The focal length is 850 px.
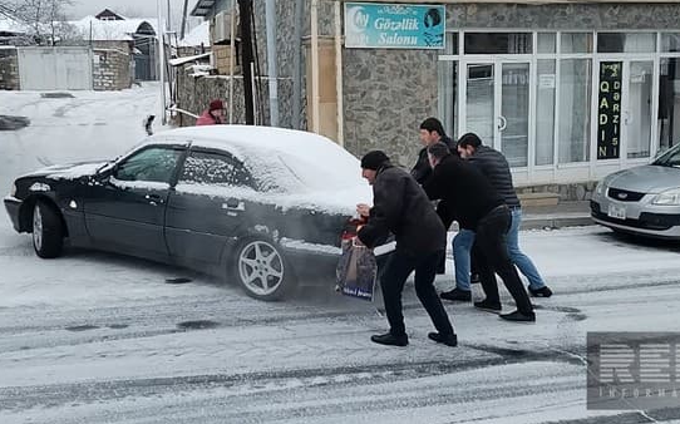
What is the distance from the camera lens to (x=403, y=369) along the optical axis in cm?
594

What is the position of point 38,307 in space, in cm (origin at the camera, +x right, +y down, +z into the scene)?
(-263, 84, 737)

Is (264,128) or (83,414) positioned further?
(264,128)

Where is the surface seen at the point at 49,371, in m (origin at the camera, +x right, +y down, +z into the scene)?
(-1.96, 1.08, 5.72)

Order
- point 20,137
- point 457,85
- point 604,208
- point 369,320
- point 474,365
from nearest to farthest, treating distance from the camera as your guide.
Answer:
point 474,365 → point 369,320 → point 604,208 → point 457,85 → point 20,137

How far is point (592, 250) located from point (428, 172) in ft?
11.9

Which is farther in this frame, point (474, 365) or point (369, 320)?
point (369, 320)

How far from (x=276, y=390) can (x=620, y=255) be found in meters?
6.22

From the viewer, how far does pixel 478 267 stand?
24.9 ft

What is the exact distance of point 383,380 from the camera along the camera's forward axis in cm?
569

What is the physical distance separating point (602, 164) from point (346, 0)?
5.55 metres

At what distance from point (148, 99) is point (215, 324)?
35.3m

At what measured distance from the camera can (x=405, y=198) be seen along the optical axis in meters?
6.20

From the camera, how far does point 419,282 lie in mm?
6368

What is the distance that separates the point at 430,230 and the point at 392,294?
1.90 ft

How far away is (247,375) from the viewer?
574 cm

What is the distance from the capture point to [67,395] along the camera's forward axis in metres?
5.29

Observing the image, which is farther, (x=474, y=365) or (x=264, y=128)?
(x=264, y=128)

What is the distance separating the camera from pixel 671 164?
1162 centimetres

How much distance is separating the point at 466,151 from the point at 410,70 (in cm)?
554

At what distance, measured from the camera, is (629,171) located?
1158 cm

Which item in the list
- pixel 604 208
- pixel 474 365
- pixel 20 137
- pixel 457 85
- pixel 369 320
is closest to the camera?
pixel 474 365

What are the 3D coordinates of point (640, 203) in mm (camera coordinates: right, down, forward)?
(3718, -101, 10571)
